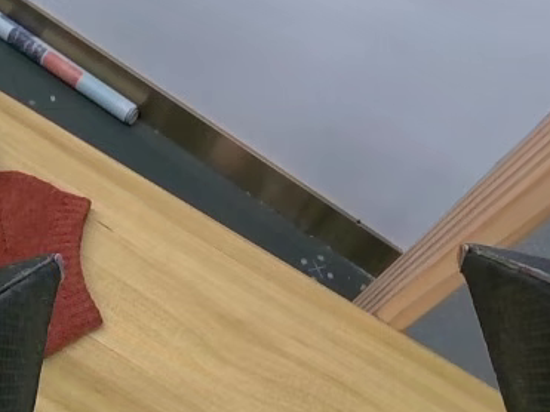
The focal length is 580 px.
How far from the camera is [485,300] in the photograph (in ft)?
0.34

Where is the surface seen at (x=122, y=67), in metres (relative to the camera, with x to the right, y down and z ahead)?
(-0.304, -0.275, 1.133)

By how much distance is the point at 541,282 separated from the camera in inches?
3.29

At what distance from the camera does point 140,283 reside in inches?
10.95

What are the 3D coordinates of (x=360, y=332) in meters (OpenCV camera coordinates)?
(0.045, 0.067, 0.313)

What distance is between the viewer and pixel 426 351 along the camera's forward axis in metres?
0.33

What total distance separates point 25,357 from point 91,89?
1140 mm

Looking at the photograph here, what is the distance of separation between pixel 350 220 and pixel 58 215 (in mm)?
936

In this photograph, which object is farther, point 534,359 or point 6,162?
point 6,162

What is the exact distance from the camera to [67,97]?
114.1cm

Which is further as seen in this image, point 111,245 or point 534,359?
point 111,245

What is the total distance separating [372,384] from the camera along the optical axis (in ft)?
0.97

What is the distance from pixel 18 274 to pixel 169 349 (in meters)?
0.19

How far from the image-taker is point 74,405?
0.768ft

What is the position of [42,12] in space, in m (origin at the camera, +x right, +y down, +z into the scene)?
(-0.473, -0.394, 1.140)

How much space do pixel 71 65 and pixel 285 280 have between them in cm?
98.2

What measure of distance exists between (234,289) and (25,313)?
217 mm

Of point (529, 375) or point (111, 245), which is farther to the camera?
point (111, 245)

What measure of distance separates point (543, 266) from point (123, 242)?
230 mm

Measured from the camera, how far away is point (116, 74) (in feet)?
3.77

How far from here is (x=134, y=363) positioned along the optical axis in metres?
0.25
